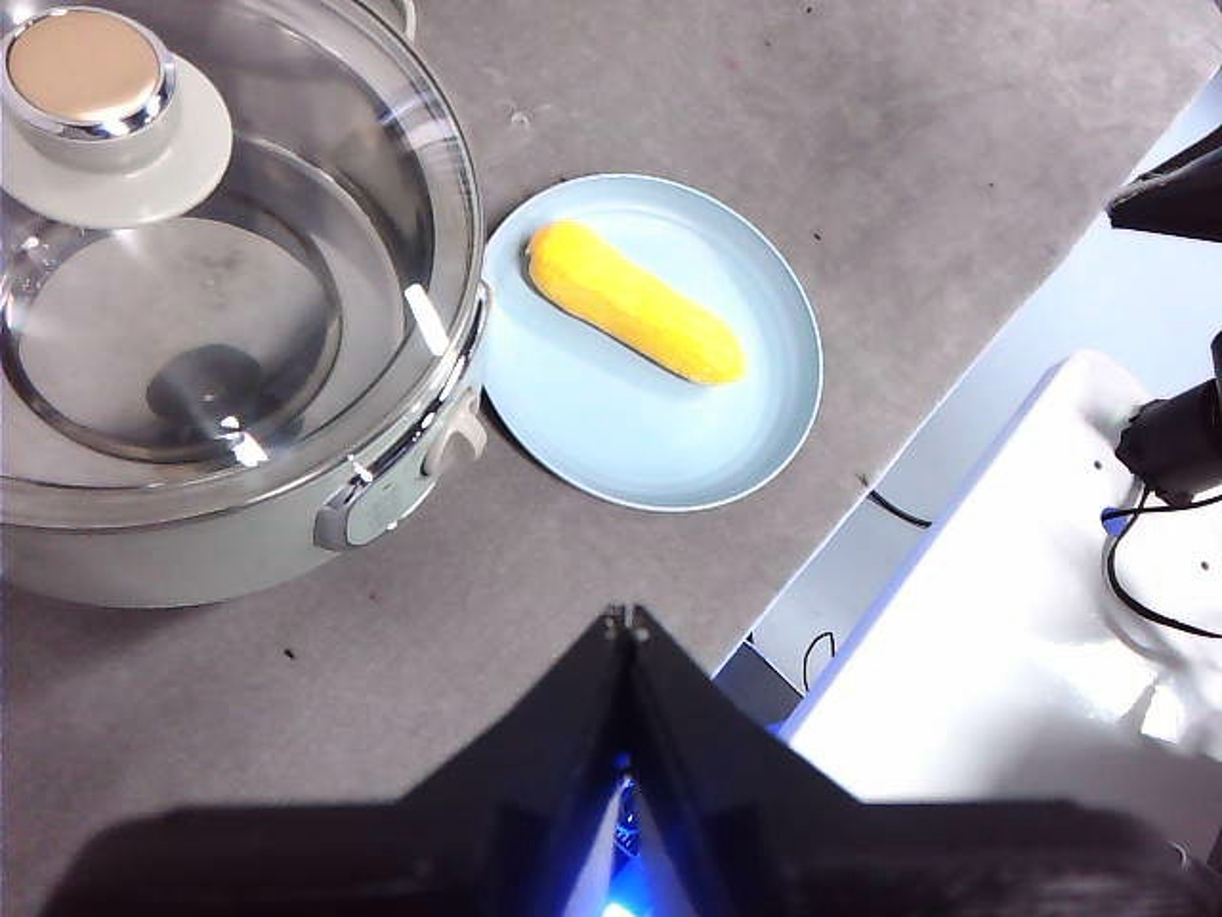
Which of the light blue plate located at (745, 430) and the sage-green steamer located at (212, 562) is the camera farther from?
the light blue plate
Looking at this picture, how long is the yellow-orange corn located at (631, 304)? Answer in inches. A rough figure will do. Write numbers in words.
five inches
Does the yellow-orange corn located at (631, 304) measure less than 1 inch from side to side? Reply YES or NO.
NO
